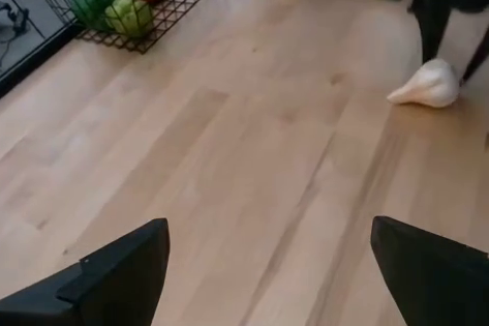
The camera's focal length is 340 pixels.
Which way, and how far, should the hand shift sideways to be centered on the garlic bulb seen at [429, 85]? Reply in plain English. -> 18.4 centimetres to the right.
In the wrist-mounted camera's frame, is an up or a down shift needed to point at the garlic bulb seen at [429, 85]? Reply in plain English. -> Camera frame says up.
